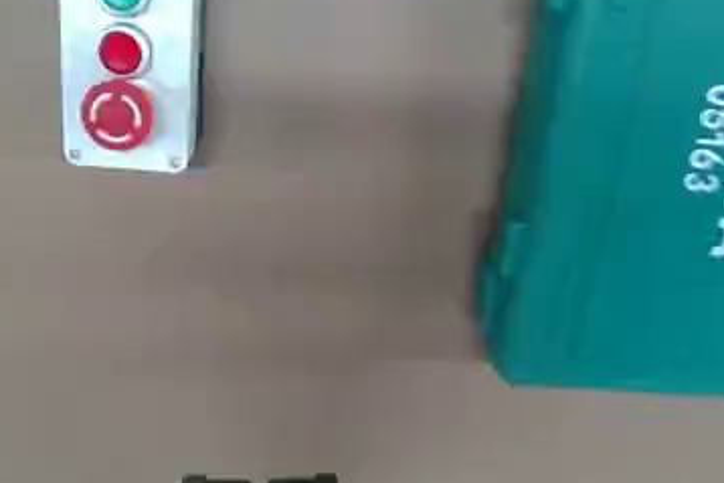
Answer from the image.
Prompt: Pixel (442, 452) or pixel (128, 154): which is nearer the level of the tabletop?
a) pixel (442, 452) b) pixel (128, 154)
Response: a

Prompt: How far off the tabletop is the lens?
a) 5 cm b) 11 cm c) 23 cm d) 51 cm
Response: d

